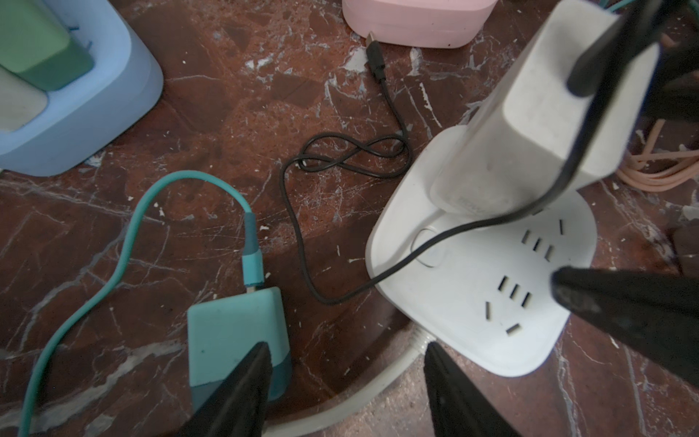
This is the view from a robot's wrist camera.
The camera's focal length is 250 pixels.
To spot the white socket @ [472, 295] near the end of an edge-to-edge sweep of the photo, should the sweep begin at the right or left edge?
Left.
Looking from the bottom of the picture upward, is the pink socket @ [416, 18] seen later than the teal plug @ [234, 332]?
Yes.
Taking error as where the robot ended minus where it should be, in image x increasing rightward: if it should be at the teal plug @ [234, 332] but ended at the white plug @ [530, 125], is the error negative or positive?
Positive.
If the white socket @ [472, 295] and the teal plug @ [234, 332] were swept rightward together in the camera's view, which of the teal plug @ [234, 332] or the white socket @ [472, 295] would be at the back, liable to be bumped from behind?
The teal plug.
If the photo is revealed on screen with an upward wipe, which of the white socket @ [472, 295] or the white plug @ [530, 125] shows up first?
The white socket.
Consider two claims. First: the pink socket @ [416, 18] is farther from the lens than the white plug @ [530, 125]. Second: the white plug @ [530, 125] is farther from the lens than the pink socket @ [416, 18]. Which one is correct, the first claim or the second claim?
The first claim.
